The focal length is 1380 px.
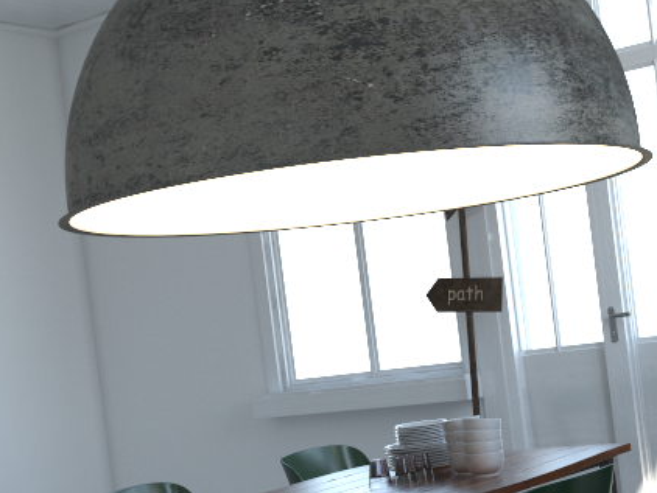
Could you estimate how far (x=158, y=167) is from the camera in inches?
47.3

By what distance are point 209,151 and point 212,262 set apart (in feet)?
23.7

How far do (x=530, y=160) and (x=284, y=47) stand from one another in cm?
54

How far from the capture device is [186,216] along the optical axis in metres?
1.64

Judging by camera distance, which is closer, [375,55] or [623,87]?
[375,55]

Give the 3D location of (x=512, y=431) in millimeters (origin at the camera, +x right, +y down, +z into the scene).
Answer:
(956, 960, 7074)

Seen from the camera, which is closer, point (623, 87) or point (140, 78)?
point (140, 78)

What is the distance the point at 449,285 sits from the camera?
7.06m

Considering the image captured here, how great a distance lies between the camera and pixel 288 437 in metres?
8.02

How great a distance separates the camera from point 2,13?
8616 millimetres

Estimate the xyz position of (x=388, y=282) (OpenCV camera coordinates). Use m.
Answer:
(0.33, 0.20, 7.64)

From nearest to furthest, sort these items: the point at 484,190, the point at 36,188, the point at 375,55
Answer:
1. the point at 375,55
2. the point at 484,190
3. the point at 36,188

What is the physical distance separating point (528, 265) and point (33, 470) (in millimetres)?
3394

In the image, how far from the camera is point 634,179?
6.70 meters

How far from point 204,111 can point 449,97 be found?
0.20m

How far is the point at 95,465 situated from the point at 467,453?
14.9ft

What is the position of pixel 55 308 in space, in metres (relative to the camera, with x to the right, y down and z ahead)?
(-1.70, 0.40, 8.81)

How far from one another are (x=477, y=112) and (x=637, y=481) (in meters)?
5.77

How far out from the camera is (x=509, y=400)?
7084mm

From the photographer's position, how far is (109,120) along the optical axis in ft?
4.10

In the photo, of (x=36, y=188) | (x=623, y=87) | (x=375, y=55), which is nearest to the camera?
(x=375, y=55)

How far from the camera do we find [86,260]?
29.7ft

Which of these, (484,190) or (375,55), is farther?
(484,190)
